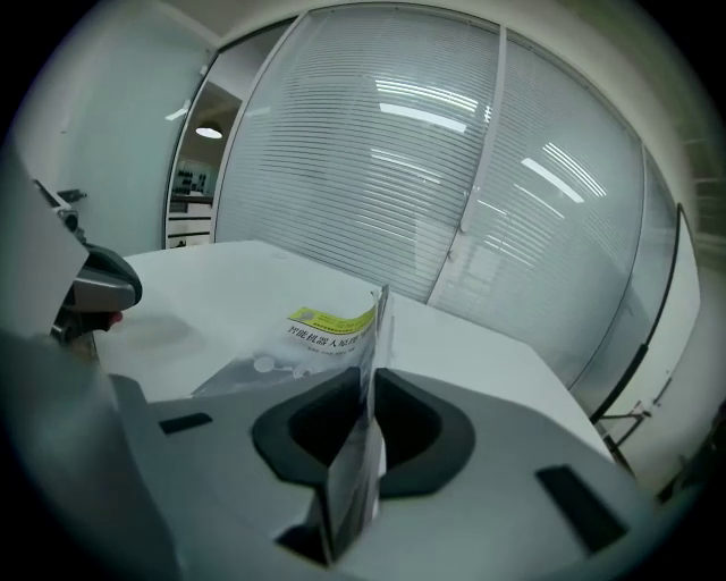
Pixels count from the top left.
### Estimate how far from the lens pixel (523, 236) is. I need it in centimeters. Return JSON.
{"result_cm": 45.1}

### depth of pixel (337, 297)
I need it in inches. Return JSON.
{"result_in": 15.6}

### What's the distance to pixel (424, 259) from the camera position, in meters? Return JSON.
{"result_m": 0.545}

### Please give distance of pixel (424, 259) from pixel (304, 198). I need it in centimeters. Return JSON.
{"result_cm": 48.3}

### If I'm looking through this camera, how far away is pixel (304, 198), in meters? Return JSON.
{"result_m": 0.570}

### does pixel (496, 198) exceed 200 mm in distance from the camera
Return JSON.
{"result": true}

